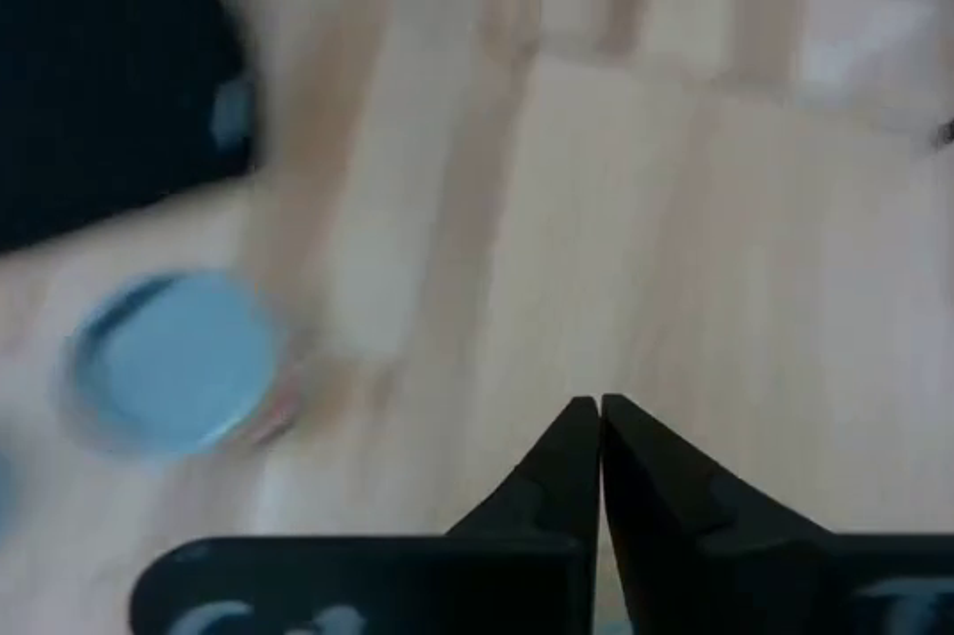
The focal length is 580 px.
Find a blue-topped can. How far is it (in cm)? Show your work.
Position in the image: (171, 365)
Opposite edges: (134, 287), (212, 443)
Apparent size = √((212 - 134)² + (443 - 287)²) = 174 px
Physical size ≈ 6.1 cm
Distance = focal length · physical size / apparent size = 580 · 6.1 / 174 = 20.3 cm
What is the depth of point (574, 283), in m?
0.23
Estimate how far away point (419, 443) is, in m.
0.25
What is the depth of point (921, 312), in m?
0.24
